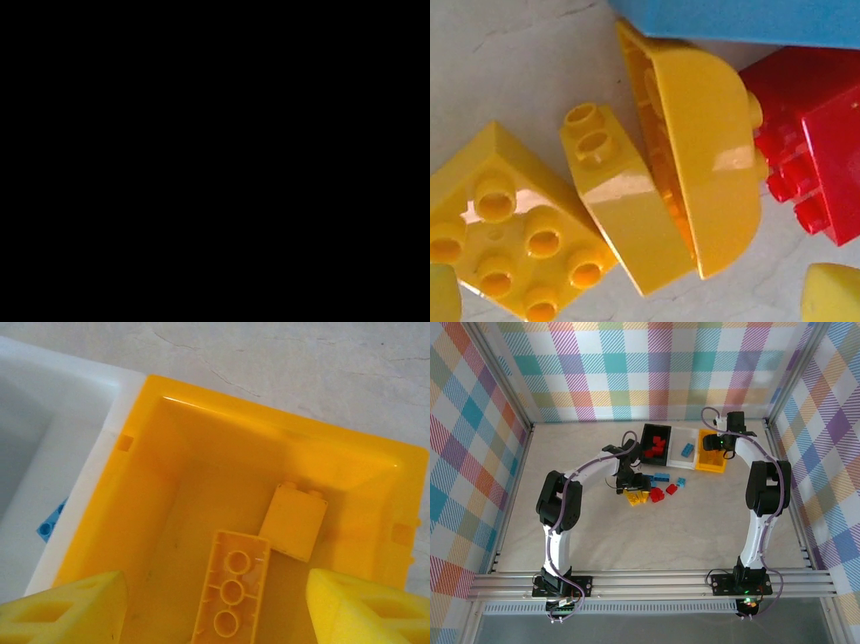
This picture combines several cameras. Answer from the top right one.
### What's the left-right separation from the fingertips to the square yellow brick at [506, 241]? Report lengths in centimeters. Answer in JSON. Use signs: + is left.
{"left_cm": 3.1}

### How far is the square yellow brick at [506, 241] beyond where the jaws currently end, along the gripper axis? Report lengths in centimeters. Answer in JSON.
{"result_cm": 2.1}

